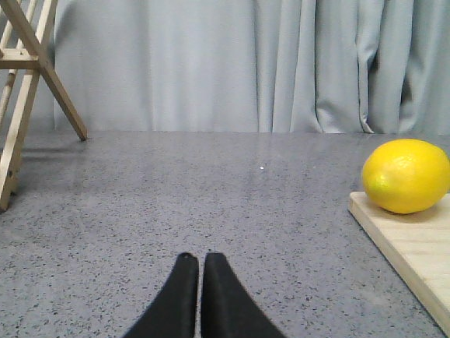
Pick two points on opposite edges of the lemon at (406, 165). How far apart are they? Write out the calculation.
Real size ~ 6.7 cm
Edge pixels: (406, 139), (406, 213)
Size in pixels = 213 - 139 = 74 px
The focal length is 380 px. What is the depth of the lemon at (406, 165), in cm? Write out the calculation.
Distance = focal length * real size / size in pixels = 380 * 6.7 / 74 = 34.4 cm
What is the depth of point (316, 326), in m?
0.24
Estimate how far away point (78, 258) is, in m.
0.31
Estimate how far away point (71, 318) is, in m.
0.25
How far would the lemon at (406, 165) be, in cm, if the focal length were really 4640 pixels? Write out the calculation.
Distance = focal length * real size / size in pixels = 4640 * 6.7 / 74 = 420.1 cm
